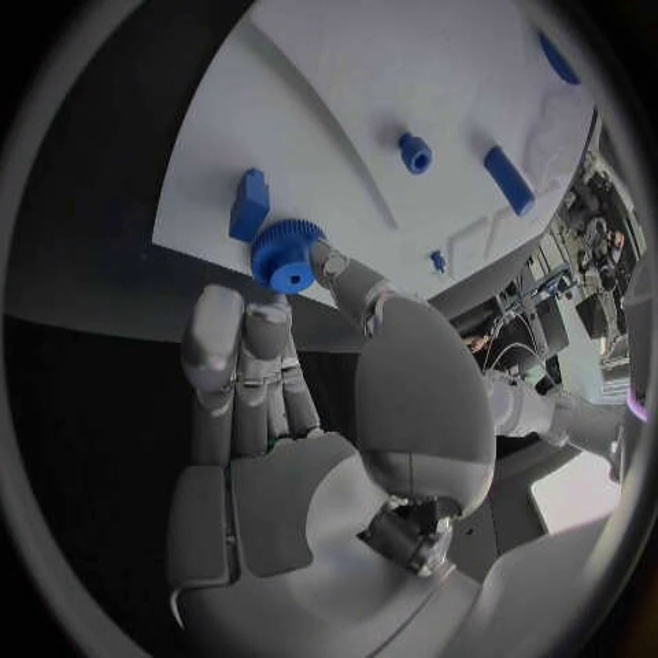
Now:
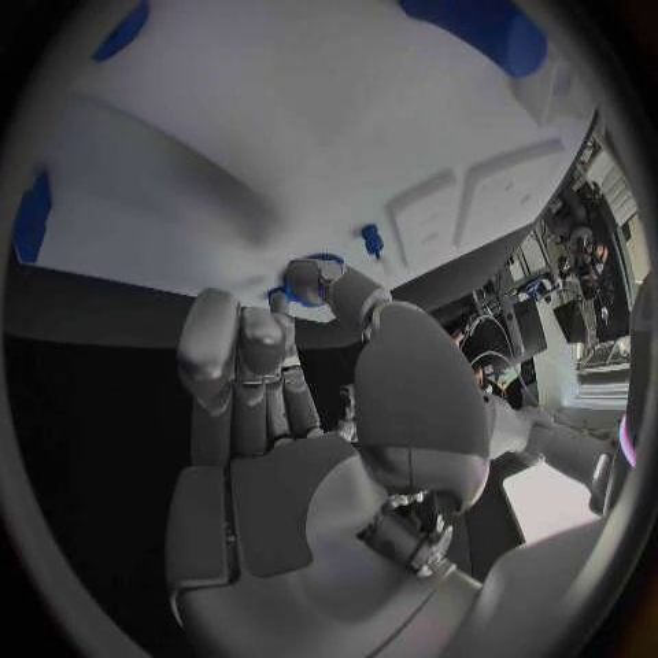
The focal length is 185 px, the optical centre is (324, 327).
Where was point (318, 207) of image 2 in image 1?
[415, 242]
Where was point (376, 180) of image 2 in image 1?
[447, 226]
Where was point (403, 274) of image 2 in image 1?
[447, 283]
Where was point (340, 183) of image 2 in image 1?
[430, 229]
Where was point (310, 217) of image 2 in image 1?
[409, 247]
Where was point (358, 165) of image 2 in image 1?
[441, 220]
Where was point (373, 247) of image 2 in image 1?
[440, 265]
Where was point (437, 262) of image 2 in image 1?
[471, 271]
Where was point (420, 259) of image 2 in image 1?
[460, 271]
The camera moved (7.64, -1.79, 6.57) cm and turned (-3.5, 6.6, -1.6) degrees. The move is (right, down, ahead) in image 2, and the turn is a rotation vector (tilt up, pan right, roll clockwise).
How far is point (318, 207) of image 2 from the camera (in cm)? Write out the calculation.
In image 1: (415, 242)
Lens distortion: too large to triangulate
Estimated depth ≈ 10.3 cm
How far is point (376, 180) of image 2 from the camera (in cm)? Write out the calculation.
In image 1: (447, 226)
Lens distortion: too large to triangulate
Estimated depth ≈ 9.2 cm
